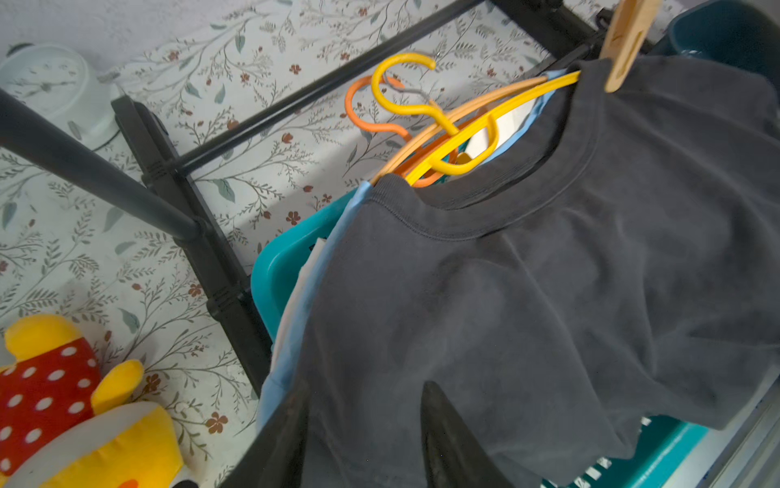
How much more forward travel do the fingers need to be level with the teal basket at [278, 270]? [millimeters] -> about 109 millimeters
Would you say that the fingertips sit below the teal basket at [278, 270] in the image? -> yes
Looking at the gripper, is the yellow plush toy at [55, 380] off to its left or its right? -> left
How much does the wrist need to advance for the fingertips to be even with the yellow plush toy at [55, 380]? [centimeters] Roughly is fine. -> about 9 centimeters
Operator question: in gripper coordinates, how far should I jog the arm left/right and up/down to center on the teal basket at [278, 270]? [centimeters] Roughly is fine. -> left by 7 centimeters, then down by 2 centimeters
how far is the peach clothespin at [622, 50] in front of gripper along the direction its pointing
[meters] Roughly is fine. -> about 0.18 meters
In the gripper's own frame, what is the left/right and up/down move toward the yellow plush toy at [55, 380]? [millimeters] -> left by 257 millimeters, then down by 106 millimeters
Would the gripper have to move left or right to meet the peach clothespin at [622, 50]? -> right
